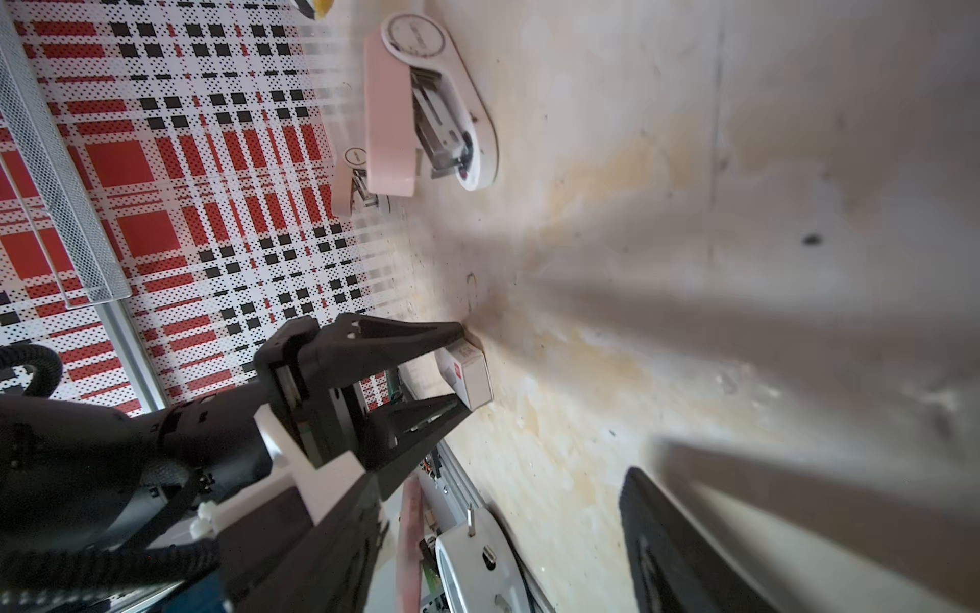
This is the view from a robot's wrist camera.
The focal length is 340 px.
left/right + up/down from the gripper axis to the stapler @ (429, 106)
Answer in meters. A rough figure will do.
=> Shift 0.02 m to the left and 0.09 m up.
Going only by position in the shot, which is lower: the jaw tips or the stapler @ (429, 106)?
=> The jaw tips are lower in the shot.
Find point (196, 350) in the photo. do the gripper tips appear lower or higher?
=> The gripper tips are lower in the photo.
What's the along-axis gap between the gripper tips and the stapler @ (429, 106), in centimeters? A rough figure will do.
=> Roughly 8 cm ahead of the tips.
